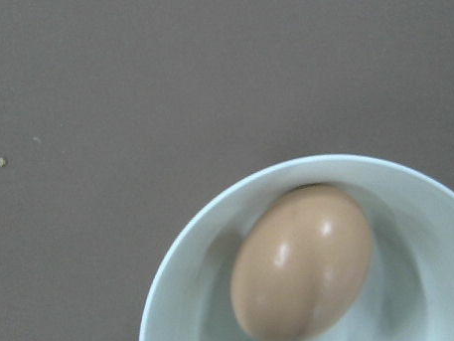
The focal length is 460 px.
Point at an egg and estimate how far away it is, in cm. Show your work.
Pixel: (301, 266)
Endpoints: (252, 337), (350, 195)
Size in pixels = sqrt((350 - 252)^2 + (337 - 195)^2) = 173 px
Real size ≈ 5.8 cm
Depth = focal length * real size / size in pixels = 460 * 5.8 / 173 = 15.4 cm
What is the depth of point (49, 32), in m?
0.194
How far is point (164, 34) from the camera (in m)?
0.195
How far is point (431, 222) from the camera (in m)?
0.164
